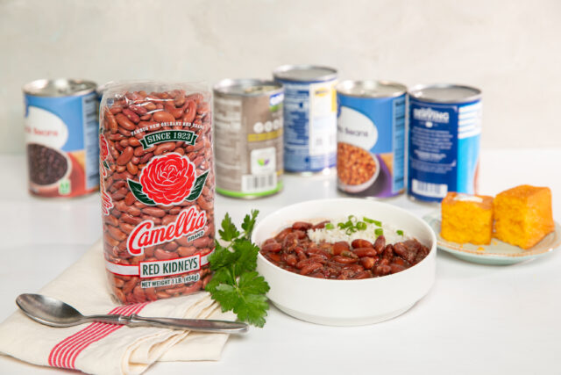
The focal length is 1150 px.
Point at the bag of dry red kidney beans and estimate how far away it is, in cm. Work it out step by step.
Pixel: (157, 189)
Edges: (153, 82), (157, 298)
Size in pixels = √((157 - 153)² + (298 - 82)²) = 216 px
True size ≈ 16.9 cm
Depth = focal length · true size / size in pixels = 1150 · 16.9 / 216 = 90.0 cm
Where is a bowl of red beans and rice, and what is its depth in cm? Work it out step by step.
Pixel: (344, 260)
Edges: (259, 256), (434, 263)
Size in pixels = √((434 - 259)² + (263 - 256)²) = 175 px
True size ≈ 14.3 cm
Depth = focal length · true size / size in pixels = 1150 · 14.3 / 175 = 94.0 cm
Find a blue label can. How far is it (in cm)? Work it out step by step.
Pixel: (443, 140)
Edges: (437, 201), (449, 84)
Size in pixels = √((449 - 437)² + (201 - 84)²) = 118 px
True size ≈ 11.5 cm
Depth = focal length · true size / size in pixels = 1150 · 11.5 / 118 = 112.1 cm
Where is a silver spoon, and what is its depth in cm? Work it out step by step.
Pixel: (74, 316)
Edges: (17, 306), (245, 330)
Size in pixels = √((245 - 17)² + (330 - 306)²) = 229 px
True size ≈ 17.9 cm
Depth = focal length · true size / size in pixels = 1150 · 17.9 / 229 = 89.9 cm
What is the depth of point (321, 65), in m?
1.328
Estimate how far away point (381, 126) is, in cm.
115.8
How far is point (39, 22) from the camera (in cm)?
132.3
